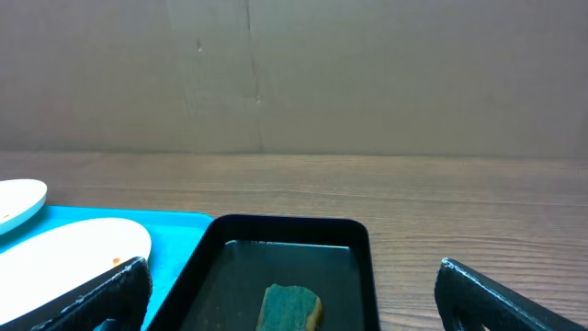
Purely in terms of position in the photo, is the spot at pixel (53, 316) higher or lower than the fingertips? Lower
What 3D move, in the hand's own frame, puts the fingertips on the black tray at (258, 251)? Left 1.7 in, down 7.1 in, forward 8.6 in
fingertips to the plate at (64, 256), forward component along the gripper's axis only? 8.3 in
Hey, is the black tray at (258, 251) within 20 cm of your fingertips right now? No
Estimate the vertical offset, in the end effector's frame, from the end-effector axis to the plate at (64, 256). Down 7.3 in
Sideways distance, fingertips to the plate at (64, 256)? Left 11.1 in
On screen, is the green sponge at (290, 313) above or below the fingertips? Below
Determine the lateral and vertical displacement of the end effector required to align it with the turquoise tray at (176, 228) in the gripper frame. Left 6.4 in, down 7.2 in
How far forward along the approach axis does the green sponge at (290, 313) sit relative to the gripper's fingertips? 4.3 in
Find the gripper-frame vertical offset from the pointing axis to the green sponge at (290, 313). Down 6.1 in
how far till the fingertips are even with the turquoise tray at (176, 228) 10.6 in
